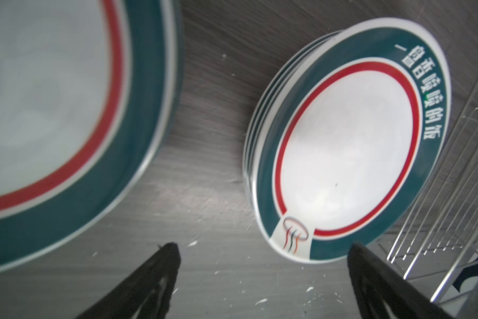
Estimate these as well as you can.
When adding a border on one side to centre the dish rack at (461,203), which side gets the border, right or left?
Right

If this photo were rotated 90 degrees counterclockwise, would the dish rack at (461,203) end up nearer the top or bottom?
Top

